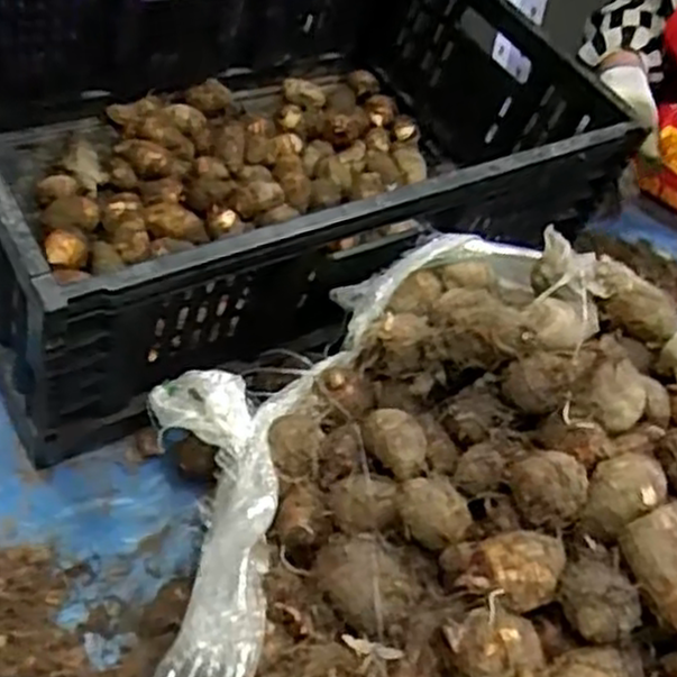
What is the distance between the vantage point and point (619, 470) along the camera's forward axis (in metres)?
0.473

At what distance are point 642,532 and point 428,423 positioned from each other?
152 millimetres

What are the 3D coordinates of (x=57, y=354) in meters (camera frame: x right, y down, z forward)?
(-0.189, 0.011, 0.547)

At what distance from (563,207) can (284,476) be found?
46.1cm

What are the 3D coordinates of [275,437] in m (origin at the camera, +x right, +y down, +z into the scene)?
(-0.043, 0.064, 0.557)

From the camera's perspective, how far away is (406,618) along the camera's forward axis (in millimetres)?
457

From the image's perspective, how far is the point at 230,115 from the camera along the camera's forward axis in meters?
0.895

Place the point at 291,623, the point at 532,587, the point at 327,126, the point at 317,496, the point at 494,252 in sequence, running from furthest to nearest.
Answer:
the point at 327,126
the point at 494,252
the point at 317,496
the point at 291,623
the point at 532,587

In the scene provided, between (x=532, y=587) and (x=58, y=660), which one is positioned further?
(x=58, y=660)

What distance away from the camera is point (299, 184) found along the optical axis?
0.877m

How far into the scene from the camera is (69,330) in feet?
1.772

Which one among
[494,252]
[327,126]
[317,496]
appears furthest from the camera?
[327,126]

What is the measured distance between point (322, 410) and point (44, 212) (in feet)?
1.329

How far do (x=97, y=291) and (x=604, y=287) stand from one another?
0.335 m

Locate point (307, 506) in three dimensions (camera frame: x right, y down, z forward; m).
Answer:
(-0.022, 0.105, 0.540)

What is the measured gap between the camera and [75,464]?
688mm

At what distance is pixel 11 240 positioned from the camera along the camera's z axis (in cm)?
52.8

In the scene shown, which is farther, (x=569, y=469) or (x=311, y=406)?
(x=311, y=406)

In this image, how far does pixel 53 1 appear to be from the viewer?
2.585 feet

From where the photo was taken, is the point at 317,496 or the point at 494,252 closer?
the point at 317,496

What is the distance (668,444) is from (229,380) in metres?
0.273

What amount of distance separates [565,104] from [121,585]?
62.0 centimetres

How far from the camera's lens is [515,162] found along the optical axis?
0.707 meters
